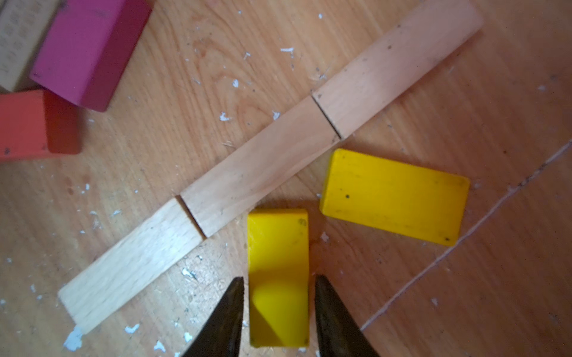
Give the along-axis distance from the fingertip plane to the magenta block at (96, 29).
Answer: ~56 millimeters
What distance along the pointing axis separates the jaws from the yellow block at (408, 200)?
Answer: ~12 millimeters
left shift needed to align gripper with the yellow block at (408, 200)?
Answer: no
